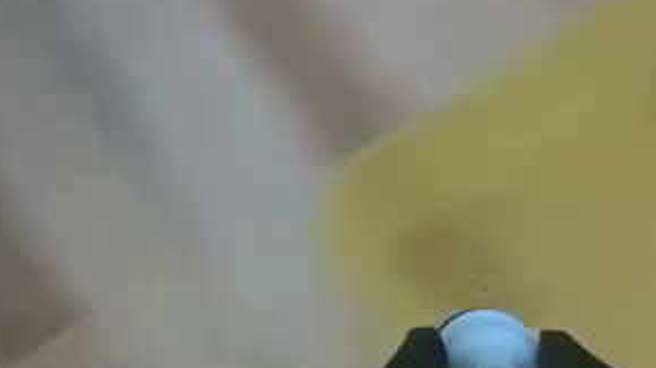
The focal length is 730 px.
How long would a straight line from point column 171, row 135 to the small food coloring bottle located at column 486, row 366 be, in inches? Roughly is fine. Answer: It's about 8 inches.
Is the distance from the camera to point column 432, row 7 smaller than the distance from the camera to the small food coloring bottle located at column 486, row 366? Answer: No
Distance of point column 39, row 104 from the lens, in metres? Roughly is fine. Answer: It's about 0.28 metres away.
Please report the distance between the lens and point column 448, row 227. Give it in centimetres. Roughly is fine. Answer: It's roughly 24 centimetres from the lens.
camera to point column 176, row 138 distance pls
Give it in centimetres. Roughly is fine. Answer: I'd say 27 centimetres.
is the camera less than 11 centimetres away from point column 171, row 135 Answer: No
